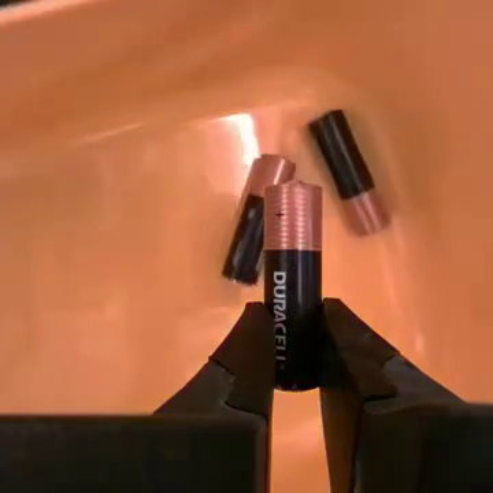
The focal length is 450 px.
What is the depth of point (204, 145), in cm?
16.7
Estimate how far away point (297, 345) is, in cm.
9.5
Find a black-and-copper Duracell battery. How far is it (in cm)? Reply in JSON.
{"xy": [292, 223], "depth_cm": 10.0}
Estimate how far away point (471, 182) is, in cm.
14.3
